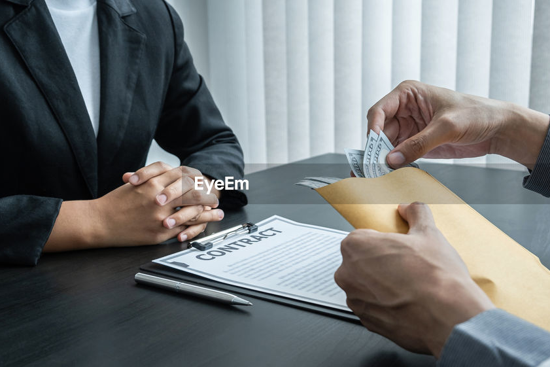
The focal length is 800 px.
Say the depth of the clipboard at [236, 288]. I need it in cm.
81.3 cm, roughly.
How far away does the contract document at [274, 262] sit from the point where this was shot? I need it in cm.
Depth: 88.1 cm.
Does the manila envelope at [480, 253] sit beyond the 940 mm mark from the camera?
no
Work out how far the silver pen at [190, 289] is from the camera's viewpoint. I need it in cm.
Somewhere near 79.4 cm.
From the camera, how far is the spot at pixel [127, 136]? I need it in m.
Somewhere near 1.230 m.
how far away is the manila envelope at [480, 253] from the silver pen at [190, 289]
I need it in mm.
Straight line: 283 mm.
